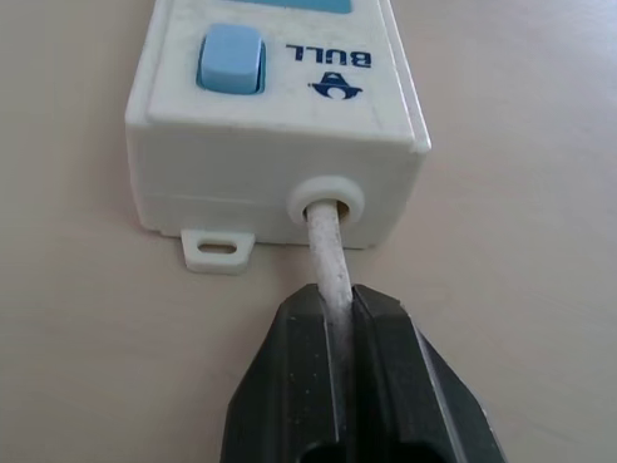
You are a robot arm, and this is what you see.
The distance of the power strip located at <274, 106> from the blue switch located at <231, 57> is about 13 mm.
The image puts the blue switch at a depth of 93 mm.
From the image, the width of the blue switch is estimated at 12 mm.
